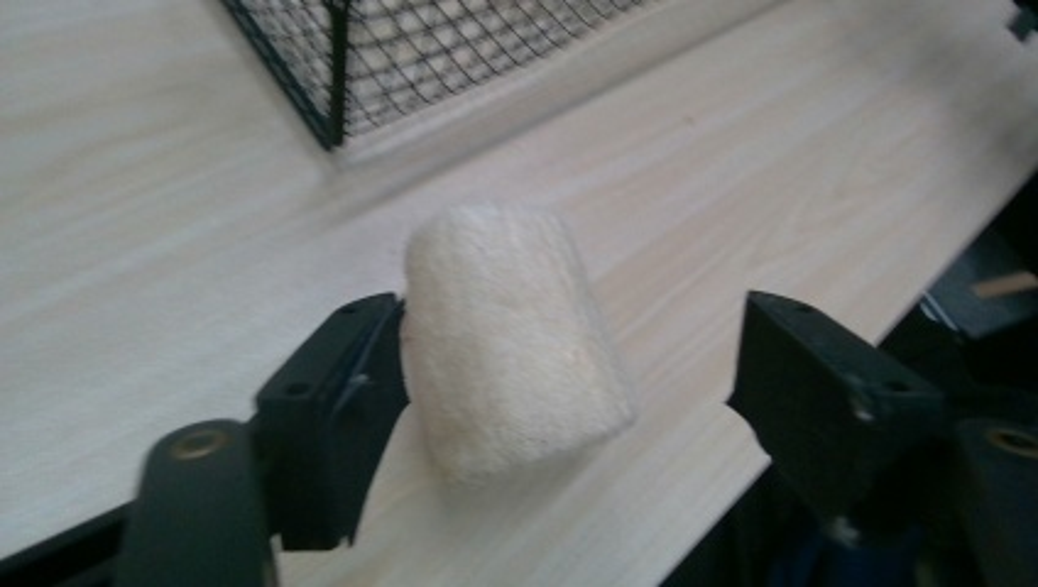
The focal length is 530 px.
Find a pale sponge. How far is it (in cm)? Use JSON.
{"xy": [517, 380], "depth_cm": 14.3}
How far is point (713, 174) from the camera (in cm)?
27.6
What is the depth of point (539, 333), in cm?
14.8
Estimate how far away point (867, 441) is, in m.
0.068
